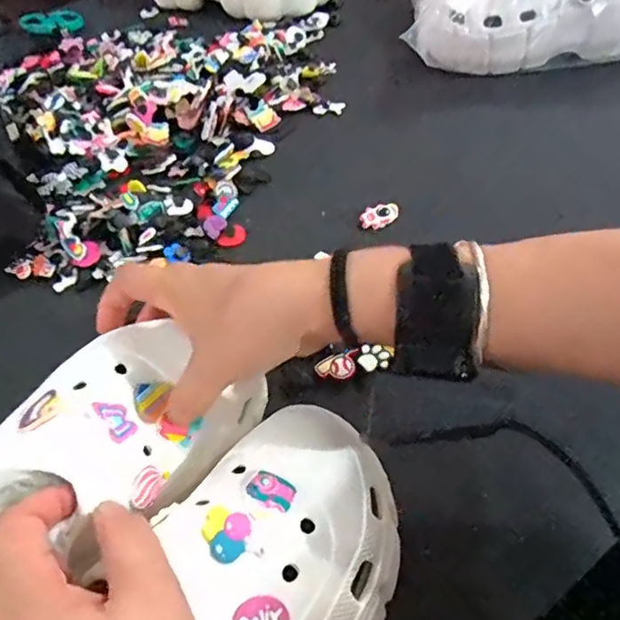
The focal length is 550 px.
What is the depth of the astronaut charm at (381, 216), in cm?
49.9
